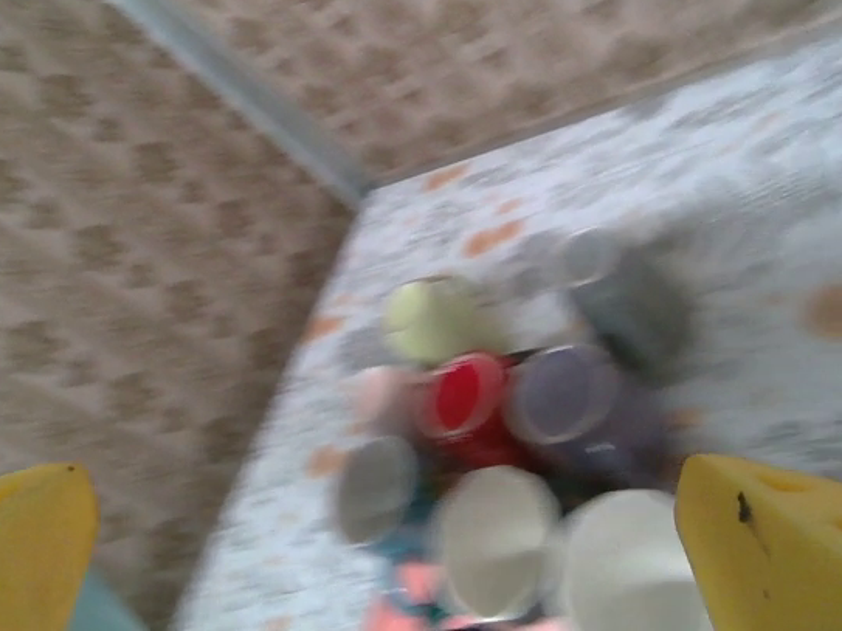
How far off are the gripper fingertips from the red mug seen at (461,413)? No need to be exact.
377 mm.
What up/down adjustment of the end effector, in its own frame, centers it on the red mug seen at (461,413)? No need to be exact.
Down: 227 mm.
